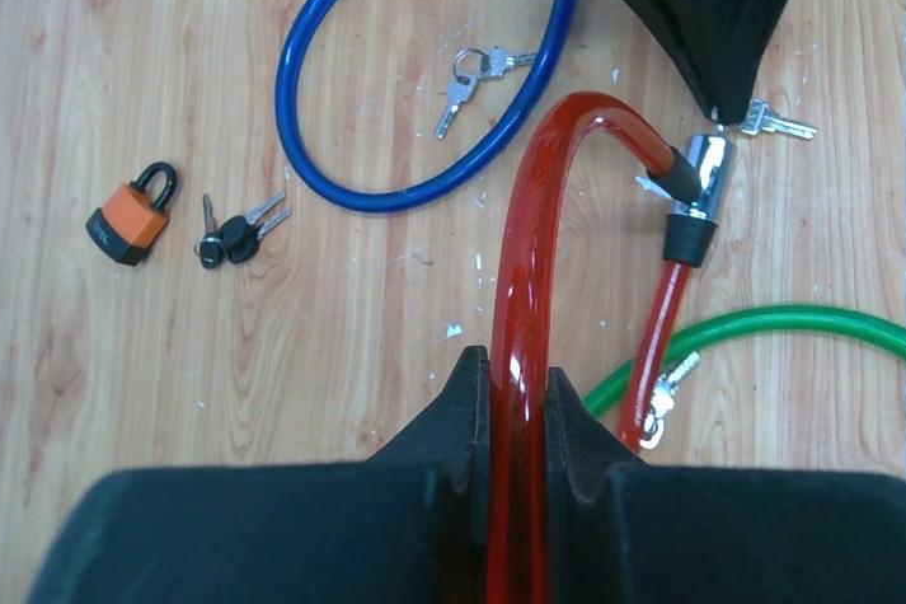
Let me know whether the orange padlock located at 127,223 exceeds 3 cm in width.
yes
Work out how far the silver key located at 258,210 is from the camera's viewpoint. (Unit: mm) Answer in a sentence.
From the viewpoint of this photo, the silver key located at 258,210 is 357 mm away.
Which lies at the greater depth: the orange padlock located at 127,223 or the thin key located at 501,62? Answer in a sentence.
Of the orange padlock located at 127,223 and the thin key located at 501,62, the one with the larger depth is the orange padlock.
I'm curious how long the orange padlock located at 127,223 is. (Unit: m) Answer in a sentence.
The longest measurement of the orange padlock located at 127,223 is around 0.070 m.
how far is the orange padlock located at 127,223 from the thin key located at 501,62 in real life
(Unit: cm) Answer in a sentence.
Measured point to point, the thin key located at 501,62 and the orange padlock located at 127,223 are 27.9 cm apart.
